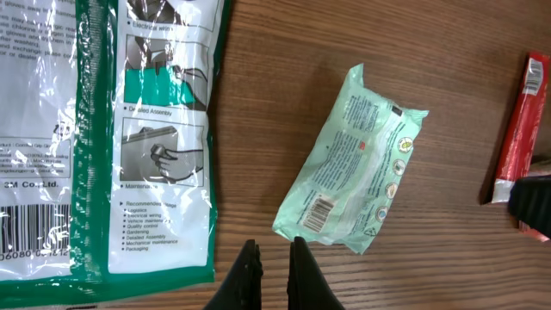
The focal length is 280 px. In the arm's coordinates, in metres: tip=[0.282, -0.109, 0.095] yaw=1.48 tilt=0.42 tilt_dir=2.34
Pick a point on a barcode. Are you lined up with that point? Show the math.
Barcode: at (33, 223)
Spot straight below the gripper: (231, 181)
Error right in the image ≈ -0.112 m
Error up in the image ≈ -0.014 m
Image right, in the arm's axes = (cos(yaw), sin(yaw)) = (cos(1.48), sin(1.48)) = (0.091, 0.996)
Image up, in the arm's axes = (-sin(yaw), cos(yaw)) = (-0.996, 0.091)
Move = error right × image right + error up × image up = -0.112 × (0.091, 0.996) + (-0.014) × (-0.996, 0.091) = (0.004, -0.113) m
Goal = tip + move = (0.282, -0.109) + (0.004, -0.113) = (0.286, -0.222) m
Length of the move = √(0.004² + (-0.113)²) = 0.113 m
Lined up (within 0.02 m)? 0.113 ≥ 0.02, so no
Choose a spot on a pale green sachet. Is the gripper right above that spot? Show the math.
Pale green sachet: at (336, 206)
Spot straight below the gripper: (231, 181)
Error right in the image ≈ 0.072 m
Error up in the image ≈ -0.016 m
Image right, in the arm's axes = (cos(yaw), sin(yaw)) = (cos(1.48), sin(1.48)) = (0.091, 0.996)
Image up, in the arm's axes = (-sin(yaw), cos(yaw)) = (-0.996, 0.091)
Move = error right × image right + error up × image up = 0.072 × (0.091, 0.996) + (-0.016) × (-0.996, 0.091) = (0.022, 0.070) m
Goal = tip + move = (0.282, -0.109) + (0.022, 0.070) = (0.304, -0.039) m
Length of the move = √(0.022² + 0.070²) = 0.073 m
Lined up (within 0.02 m)? 0.073 ≥ 0.02, so no
